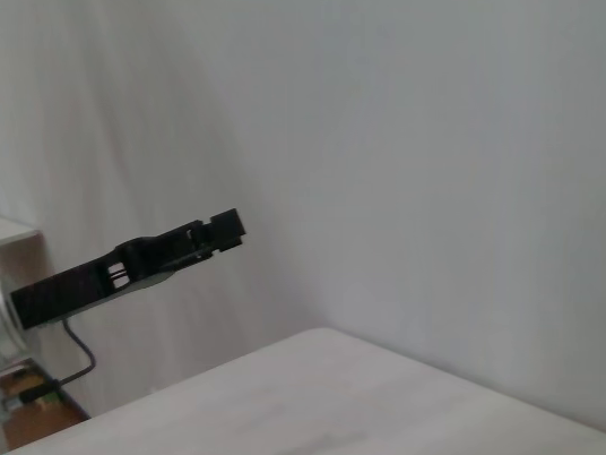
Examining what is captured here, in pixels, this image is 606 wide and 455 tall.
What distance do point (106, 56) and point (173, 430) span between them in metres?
0.675

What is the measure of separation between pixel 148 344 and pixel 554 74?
1033 mm

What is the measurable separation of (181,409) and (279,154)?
0.310 metres

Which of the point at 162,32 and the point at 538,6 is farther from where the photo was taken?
the point at 162,32

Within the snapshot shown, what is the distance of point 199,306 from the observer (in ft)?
3.677

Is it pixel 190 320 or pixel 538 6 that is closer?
pixel 538 6

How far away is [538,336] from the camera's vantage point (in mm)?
591

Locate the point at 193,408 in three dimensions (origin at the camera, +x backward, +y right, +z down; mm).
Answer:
(-730, -114, 189)

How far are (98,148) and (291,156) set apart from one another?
1.897 feet

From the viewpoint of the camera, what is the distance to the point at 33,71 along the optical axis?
142.0cm

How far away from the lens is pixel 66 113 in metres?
1.342

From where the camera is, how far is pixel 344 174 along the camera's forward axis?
2.427 ft

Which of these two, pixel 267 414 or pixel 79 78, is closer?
pixel 267 414

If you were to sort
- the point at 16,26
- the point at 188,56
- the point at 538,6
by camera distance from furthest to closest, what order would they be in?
the point at 16,26 > the point at 188,56 > the point at 538,6

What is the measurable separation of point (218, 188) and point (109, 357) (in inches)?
29.77

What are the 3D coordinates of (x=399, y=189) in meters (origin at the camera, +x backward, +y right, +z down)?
(-0.678, 0.096, -0.038)

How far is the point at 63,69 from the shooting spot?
1.289m

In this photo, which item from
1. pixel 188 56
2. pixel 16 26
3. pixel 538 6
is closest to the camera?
pixel 538 6

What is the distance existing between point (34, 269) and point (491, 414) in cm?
149.9

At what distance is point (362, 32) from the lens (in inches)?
25.89

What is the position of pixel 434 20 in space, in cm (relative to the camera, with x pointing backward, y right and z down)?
(-58.3, 11.3, -17.7)

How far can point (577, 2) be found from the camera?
478 mm

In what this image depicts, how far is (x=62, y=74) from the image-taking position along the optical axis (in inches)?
51.05
